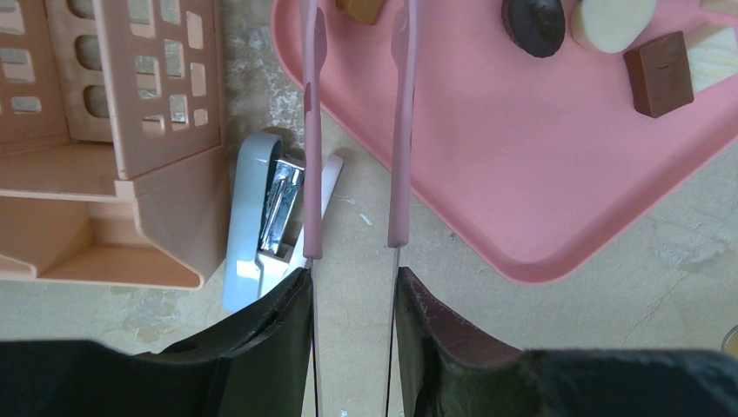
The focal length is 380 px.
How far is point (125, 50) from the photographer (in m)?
0.12

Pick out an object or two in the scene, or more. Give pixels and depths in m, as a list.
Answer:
- pink tray (522, 174): 0.212 m
- white stapler (261, 217): 0.192 m

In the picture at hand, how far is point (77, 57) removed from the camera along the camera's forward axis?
0.19 meters

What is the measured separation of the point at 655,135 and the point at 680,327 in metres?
0.14

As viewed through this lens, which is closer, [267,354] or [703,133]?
[267,354]

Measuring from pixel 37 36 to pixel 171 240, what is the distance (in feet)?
0.41

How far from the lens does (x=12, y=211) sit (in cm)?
16.7

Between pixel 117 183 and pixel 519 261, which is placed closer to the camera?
pixel 117 183

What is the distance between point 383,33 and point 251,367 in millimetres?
170

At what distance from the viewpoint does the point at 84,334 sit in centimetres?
24.5

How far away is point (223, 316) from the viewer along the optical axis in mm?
241

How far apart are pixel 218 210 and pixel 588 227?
0.21 metres

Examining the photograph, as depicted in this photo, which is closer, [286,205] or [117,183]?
[117,183]

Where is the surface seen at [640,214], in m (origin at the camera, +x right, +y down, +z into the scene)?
(0.150, 0.001, 0.209)

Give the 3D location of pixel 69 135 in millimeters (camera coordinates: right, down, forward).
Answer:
(-162, -40, 196)

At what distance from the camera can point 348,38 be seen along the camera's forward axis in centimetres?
18.7

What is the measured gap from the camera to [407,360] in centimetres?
9.8

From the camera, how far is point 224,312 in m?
0.24
